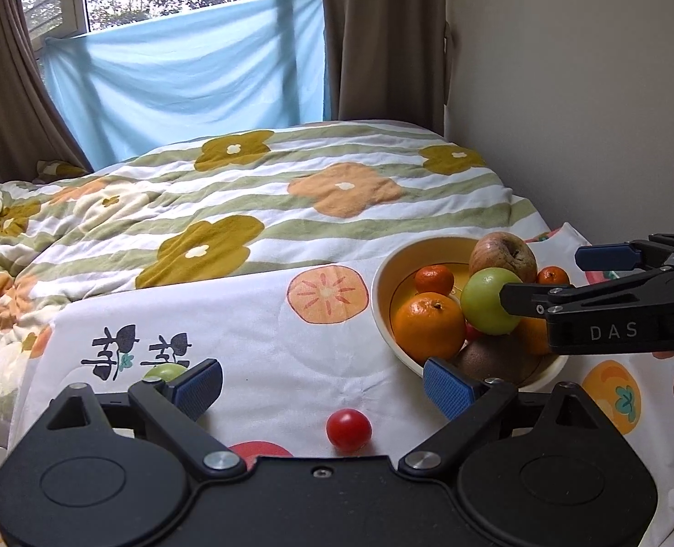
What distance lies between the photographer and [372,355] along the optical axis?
28.8 cm

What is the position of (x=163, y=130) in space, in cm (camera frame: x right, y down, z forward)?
(-77.7, -65.7, 130.5)

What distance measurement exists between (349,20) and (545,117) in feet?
2.641

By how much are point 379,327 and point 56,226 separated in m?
1.041

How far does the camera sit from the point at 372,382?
26.8 centimetres

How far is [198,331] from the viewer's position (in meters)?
0.308

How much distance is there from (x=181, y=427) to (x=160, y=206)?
93.9 centimetres

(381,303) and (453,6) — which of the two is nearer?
(381,303)

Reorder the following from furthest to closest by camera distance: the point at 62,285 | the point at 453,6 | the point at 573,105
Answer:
the point at 453,6, the point at 573,105, the point at 62,285

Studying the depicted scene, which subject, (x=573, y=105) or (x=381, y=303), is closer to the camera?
(x=381, y=303)

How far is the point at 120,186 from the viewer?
36.10 inches

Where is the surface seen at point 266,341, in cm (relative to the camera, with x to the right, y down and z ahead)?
(-6.3, 6.2, 30.0)

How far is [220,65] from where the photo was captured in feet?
3.967

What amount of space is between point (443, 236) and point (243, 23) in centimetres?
136.4

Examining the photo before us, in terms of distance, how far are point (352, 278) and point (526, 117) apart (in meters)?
0.950

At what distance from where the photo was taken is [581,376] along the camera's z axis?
256mm

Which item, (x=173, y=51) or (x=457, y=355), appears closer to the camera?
(x=457, y=355)

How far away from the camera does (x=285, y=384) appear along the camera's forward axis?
26.8 centimetres

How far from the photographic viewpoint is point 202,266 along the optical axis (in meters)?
0.636

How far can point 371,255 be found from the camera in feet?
2.211

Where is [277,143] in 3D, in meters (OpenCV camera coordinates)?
(-0.195, -0.436, 1.067)

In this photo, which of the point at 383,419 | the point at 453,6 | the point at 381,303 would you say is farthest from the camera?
the point at 453,6

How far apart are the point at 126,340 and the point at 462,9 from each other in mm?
1463
